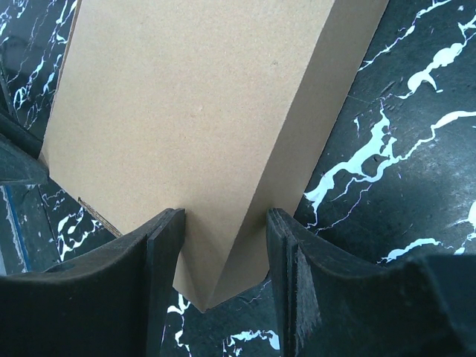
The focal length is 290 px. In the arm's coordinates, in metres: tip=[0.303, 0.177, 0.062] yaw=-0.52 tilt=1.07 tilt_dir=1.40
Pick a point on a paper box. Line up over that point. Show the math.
Paper box: pixel (198, 105)
Where the gripper would land: (222, 214)
Error right in the picture ≈ -0.004 m
Error up in the picture ≈ 0.053 m
Picture right, in the arm's axes = (cos(yaw), sin(yaw)) = (cos(-0.52), sin(-0.52)) = (0.868, -0.497)
Picture up, in the arm's axes = (-sin(yaw), cos(yaw)) = (0.497, 0.868)
Move = error right × picture right + error up × picture up = -0.004 × (0.868, -0.497) + 0.053 × (0.497, 0.868) = (0.023, 0.048) m
New position = tip + move = (0.303, 0.177) + (0.023, 0.048) = (0.326, 0.225) m
Distance to move = √(0.023² + 0.048²) = 0.053 m
Lined up to begin with (within 0.02 m)? 0.053 ≥ 0.02, so no
